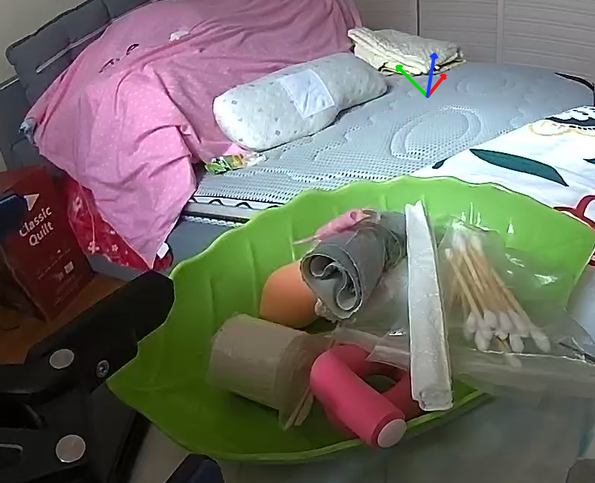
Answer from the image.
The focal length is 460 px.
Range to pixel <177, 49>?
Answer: Roughly 1.38 m from the viewpoint.
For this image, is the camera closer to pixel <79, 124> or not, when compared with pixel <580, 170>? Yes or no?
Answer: No
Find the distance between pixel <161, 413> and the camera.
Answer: Around 0.18 m.
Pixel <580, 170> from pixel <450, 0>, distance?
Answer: Approximately 3.38 m.
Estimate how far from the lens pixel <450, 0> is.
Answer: Somewhere near 3.07 m.
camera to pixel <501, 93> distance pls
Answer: Roughly 1.69 m.
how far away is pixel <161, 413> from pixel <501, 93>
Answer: Estimated: 1.88 m.
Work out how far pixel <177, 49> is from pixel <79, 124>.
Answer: I get 0.39 m.
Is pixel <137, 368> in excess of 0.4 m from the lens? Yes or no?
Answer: No
